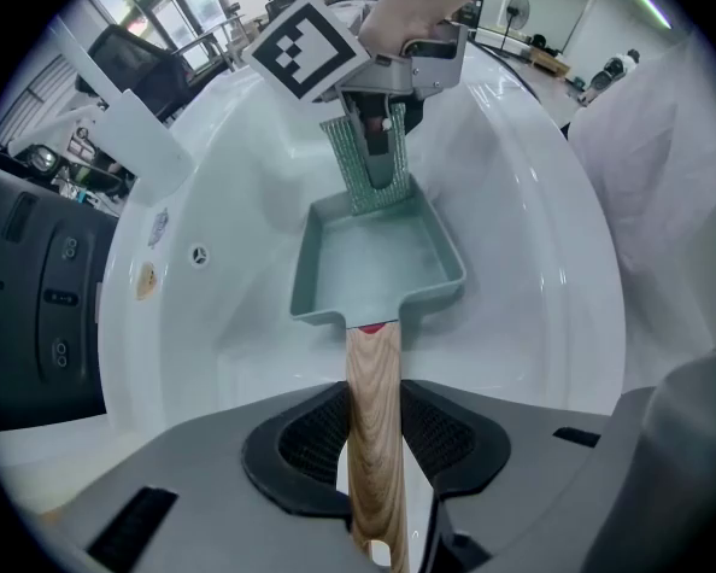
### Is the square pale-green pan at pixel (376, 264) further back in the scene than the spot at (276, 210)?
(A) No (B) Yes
A

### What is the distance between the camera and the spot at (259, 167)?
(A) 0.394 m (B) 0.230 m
B

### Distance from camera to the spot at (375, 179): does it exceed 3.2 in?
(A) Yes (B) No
A

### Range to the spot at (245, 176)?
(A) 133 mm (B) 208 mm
B

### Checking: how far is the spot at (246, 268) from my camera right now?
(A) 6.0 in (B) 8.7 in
B

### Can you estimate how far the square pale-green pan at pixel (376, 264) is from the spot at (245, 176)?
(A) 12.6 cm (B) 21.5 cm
B

